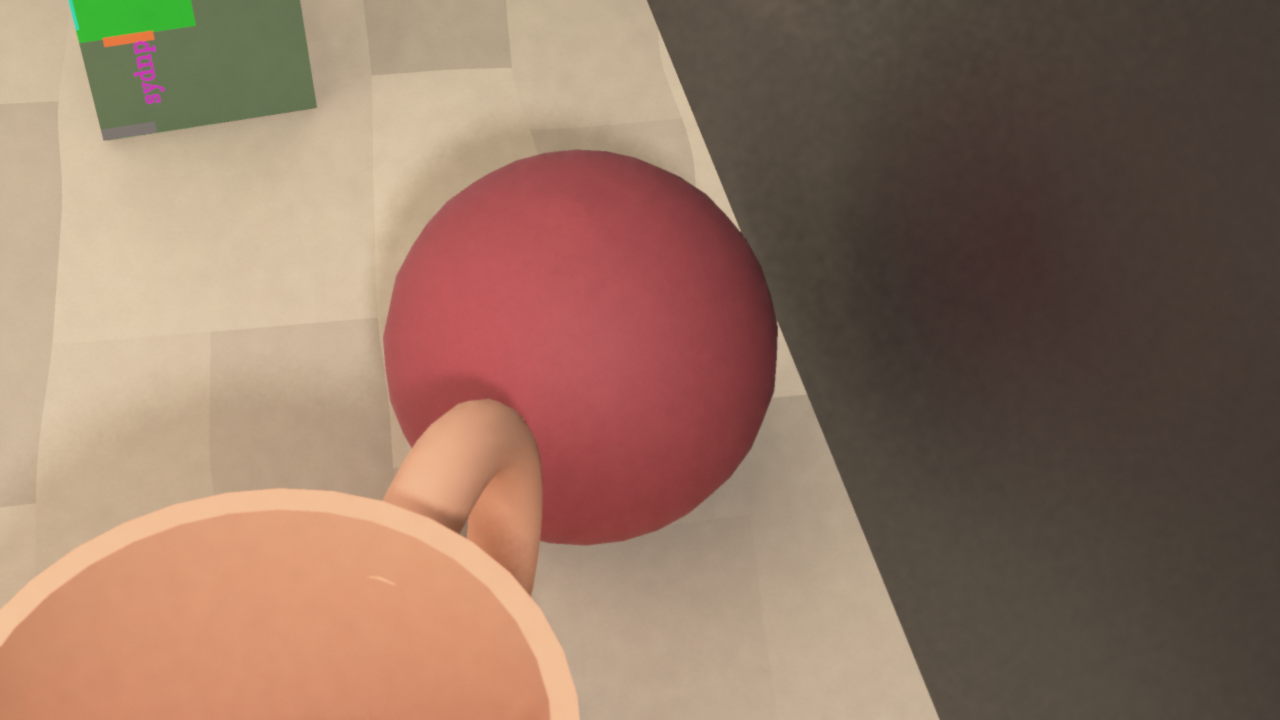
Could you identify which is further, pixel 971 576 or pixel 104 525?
pixel 104 525

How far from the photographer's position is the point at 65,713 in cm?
28.5

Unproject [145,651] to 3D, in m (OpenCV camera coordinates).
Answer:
(-0.058, 0.034, 0.290)

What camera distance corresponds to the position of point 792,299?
38.5cm

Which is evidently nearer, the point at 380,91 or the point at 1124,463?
the point at 1124,463

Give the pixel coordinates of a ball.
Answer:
[591, 334]

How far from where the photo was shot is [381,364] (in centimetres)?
39.4

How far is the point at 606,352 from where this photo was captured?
0.330 metres

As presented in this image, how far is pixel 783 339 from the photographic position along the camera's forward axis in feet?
1.300

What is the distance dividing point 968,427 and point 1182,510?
2.64 inches

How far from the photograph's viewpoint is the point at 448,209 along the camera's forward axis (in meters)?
0.348

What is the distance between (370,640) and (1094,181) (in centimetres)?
10.6

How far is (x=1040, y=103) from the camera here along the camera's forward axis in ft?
0.835

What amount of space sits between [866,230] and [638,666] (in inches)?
2.85

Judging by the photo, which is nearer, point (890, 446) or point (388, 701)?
point (388, 701)

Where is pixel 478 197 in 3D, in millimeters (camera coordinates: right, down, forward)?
(-22, -23, 345)

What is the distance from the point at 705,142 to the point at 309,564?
16.0cm

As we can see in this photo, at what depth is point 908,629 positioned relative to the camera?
35.6cm
